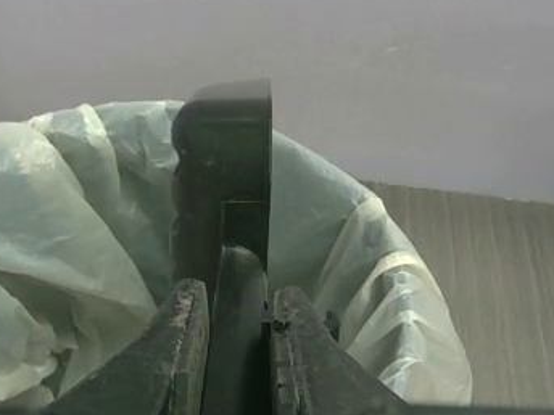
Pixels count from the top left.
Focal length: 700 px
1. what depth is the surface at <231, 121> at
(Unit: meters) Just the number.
0.181
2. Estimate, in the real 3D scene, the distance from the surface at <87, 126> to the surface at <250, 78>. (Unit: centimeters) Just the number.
35.1
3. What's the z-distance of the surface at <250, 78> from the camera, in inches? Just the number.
26.0
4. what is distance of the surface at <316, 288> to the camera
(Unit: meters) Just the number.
0.333
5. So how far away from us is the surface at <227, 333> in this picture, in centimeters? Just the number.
12.3
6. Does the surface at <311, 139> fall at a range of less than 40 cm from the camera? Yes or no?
No.
